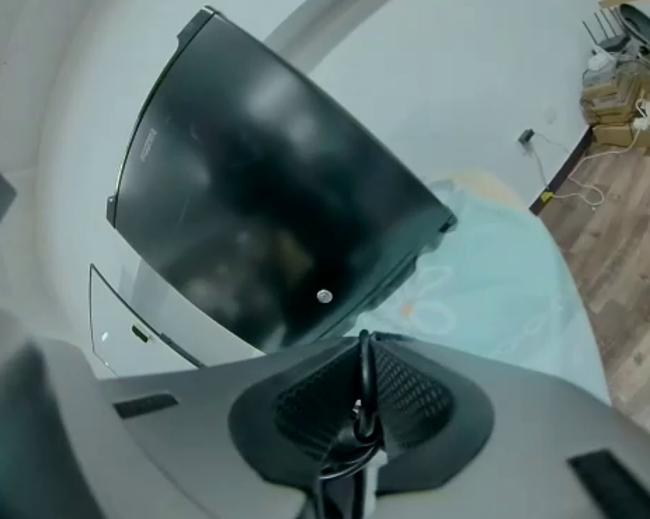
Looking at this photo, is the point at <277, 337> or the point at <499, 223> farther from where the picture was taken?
Probably the point at <277, 337>.
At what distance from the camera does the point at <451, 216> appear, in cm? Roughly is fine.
The point at <451, 216> sits about 25 cm away.
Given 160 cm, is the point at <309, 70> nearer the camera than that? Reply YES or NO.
YES.
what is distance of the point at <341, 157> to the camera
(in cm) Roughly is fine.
23 cm, roughly.
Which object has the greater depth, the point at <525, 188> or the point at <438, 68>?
That's the point at <525, 188>.
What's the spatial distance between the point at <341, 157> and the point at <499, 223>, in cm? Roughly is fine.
About 20 cm, straight-line.
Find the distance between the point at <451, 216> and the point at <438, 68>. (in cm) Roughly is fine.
Looks like 83 cm.
